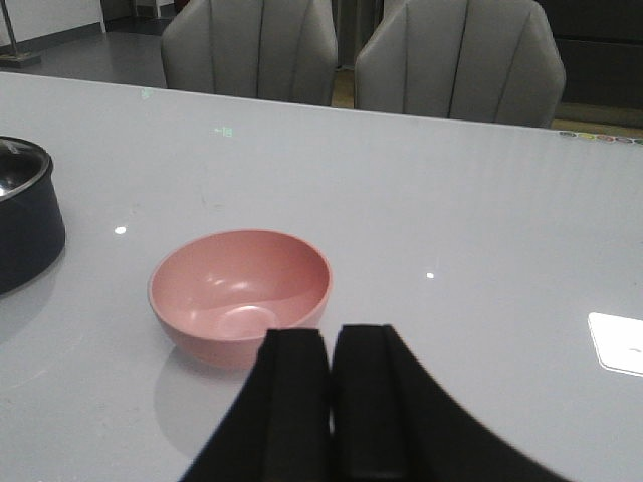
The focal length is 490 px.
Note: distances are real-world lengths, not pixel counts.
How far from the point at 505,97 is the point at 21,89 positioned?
40.03 inches

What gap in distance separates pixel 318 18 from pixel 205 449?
4.215 feet

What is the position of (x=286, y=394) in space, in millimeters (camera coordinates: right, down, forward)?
(-6, 31, 93)

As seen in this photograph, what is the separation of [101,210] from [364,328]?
508mm

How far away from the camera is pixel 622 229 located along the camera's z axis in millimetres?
557

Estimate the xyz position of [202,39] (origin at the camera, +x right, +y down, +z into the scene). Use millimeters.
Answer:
(-306, -501, 1312)

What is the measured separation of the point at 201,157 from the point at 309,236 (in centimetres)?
24.9

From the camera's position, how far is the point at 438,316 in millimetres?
424

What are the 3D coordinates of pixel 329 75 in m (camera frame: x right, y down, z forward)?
(0.026, -0.378, 1.219)

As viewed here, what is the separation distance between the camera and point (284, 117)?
83.4 centimetres

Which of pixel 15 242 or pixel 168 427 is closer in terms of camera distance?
pixel 168 427

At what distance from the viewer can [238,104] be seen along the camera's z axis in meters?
0.883

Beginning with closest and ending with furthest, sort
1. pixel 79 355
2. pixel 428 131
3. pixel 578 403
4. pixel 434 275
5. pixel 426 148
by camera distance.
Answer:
pixel 578 403
pixel 79 355
pixel 434 275
pixel 426 148
pixel 428 131

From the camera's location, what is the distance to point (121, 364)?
0.369 m

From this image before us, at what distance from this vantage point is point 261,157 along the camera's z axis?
69.7cm

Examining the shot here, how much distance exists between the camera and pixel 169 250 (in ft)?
1.625

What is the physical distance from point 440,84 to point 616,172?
0.628 meters

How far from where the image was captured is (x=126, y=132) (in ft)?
2.490

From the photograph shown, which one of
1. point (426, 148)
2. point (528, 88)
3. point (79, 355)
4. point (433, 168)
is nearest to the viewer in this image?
point (79, 355)

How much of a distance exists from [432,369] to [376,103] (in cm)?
92.9

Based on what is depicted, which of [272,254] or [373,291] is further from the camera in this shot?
[373,291]

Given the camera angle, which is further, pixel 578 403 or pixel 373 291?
pixel 373 291

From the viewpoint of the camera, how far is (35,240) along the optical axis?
431mm
